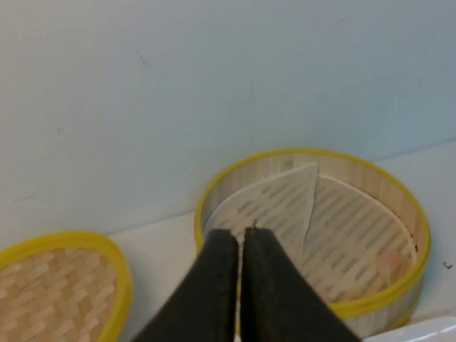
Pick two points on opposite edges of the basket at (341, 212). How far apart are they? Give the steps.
Real size: about 25.9 cm
Edge pixels: (222, 172), (422, 280)
Apparent size = sqrt((422 - 222)^2 + (280 - 172)^2) = 227 px
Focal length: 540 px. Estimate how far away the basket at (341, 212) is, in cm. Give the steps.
Distance from the camera = focal length * real size / apparent size = 540 * 25.9 / 227 = 61.6 cm
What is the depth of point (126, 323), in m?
0.574
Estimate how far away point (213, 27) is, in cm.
57.6
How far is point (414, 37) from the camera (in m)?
0.691
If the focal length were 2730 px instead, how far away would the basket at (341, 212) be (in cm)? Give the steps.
Distance from the camera = focal length * real size / apparent size = 2730 * 25.9 / 227 = 311.5 cm
